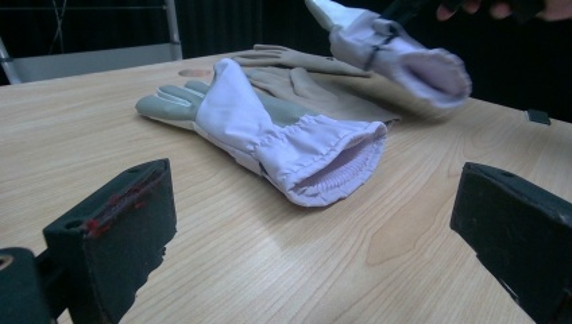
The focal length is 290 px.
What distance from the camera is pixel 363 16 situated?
0.33 m

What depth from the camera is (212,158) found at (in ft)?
0.82

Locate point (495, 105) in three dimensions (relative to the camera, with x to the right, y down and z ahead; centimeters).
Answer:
(28.4, -7.7, 39.4)

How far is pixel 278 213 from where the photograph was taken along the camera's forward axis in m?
0.20

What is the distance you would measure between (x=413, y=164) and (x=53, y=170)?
293mm

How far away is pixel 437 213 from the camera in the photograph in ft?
0.66

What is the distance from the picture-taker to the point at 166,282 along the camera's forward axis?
0.15 metres

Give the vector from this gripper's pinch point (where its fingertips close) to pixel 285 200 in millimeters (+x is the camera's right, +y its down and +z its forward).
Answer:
(-10, 19, 93)

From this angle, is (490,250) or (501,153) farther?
(501,153)

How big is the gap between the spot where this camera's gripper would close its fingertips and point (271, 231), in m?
0.08

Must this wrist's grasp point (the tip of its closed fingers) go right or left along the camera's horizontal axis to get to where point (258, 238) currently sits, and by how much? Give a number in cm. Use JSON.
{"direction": "left", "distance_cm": 2.6}

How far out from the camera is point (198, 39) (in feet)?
3.61

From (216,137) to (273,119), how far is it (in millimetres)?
60

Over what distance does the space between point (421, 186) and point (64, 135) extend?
0.32 meters

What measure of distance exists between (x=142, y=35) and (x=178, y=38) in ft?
0.40

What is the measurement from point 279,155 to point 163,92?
18.5cm

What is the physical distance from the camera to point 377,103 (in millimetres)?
381

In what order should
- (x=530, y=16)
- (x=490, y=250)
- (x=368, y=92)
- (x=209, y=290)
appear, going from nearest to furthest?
1. (x=490, y=250)
2. (x=209, y=290)
3. (x=530, y=16)
4. (x=368, y=92)

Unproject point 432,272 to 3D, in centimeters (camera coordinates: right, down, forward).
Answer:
(8.1, 6.1, 16.1)

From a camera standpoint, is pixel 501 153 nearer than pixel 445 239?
No

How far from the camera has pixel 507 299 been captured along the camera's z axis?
149 mm

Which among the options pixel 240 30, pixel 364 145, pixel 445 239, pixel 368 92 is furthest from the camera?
pixel 240 30

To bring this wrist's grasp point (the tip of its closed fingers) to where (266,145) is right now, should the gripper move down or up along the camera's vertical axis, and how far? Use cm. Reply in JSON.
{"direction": "up", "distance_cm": 2.0}

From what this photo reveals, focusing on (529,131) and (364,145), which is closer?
(364,145)

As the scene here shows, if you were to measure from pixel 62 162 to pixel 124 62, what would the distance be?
0.91m

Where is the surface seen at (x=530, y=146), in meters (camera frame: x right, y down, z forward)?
(0.249, -0.016, 0.296)

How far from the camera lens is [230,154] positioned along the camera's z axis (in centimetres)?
25.6
